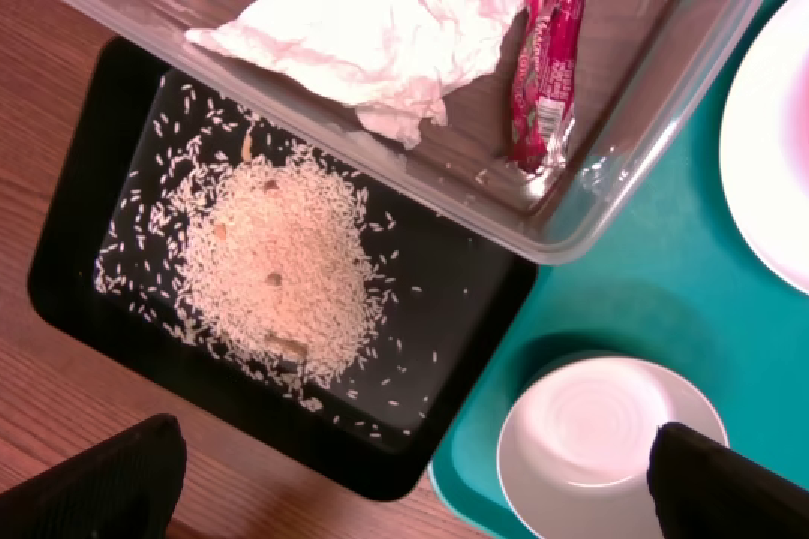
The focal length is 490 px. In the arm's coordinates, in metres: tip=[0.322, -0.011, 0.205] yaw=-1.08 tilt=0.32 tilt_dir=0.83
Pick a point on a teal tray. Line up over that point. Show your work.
Teal tray: pixel (668, 298)
Spot straight below the gripper: (455, 274)
Error right in the image ≈ 0.128 m
Error up in the image ≈ -0.012 m
Image right, in the arm's axes = (cos(yaw), sin(yaw)) = (cos(-1.08), sin(-1.08)) = (0.471, -0.882)
Image up, in the arm's axes = (-sin(yaw), cos(yaw)) = (0.882, 0.471)
Move = error right × image right + error up × image up = 0.128 × (0.471, -0.882) + (-0.012) × (0.882, 0.471) = (0.050, -0.119) m
Goal = tip + move = (0.322, -0.011) + (0.050, -0.119) = (0.372, -0.130) m
Distance to move = √(0.050² + (-0.119)²) = 0.129 m
Lined up before moving (within 0.02 m)? 0.129 ≥ 0.02, so no
